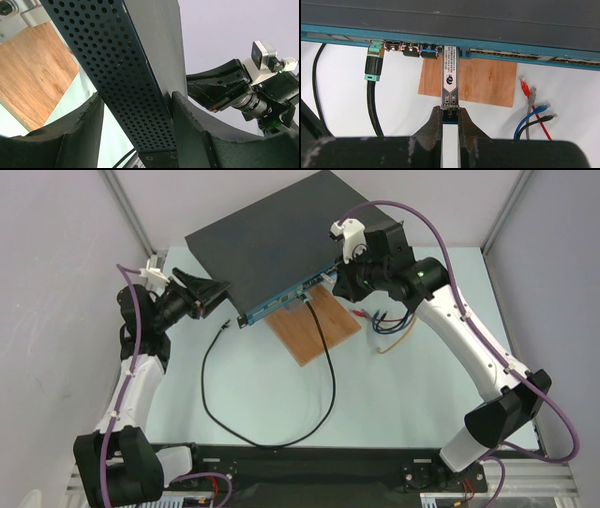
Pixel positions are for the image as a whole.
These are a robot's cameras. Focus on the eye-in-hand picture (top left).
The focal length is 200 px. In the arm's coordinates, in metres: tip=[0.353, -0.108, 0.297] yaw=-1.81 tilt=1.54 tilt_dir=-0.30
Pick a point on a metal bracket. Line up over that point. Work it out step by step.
Metal bracket: at (9, 7)
Spot straight below the gripper: (138, 95)
Gap right in the picture: about -0.024 m
Gap up in the picture: about 0.202 m
Picture right, in the arm's axes = (cos(yaw), sin(yaw)) = (cos(-1.81), sin(-1.81)) = (-0.237, -0.972)
Picture up, in the arm's axes = (-sin(yaw), cos(yaw)) = (0.972, -0.237)
Move = gap right * picture right + gap up * picture up = -0.024 * (-0.237, -0.972) + 0.202 * (0.972, -0.237) = (0.202, -0.025) m
New position = tip + move = (0.353, -0.108) + (0.202, -0.025) = (0.555, -0.133) m
Distance to move = sqrt(0.202^2 + (-0.025)^2) = 0.204 m
Lined up to begin with (within 0.02 m)? 0.204 >= 0.02, so no
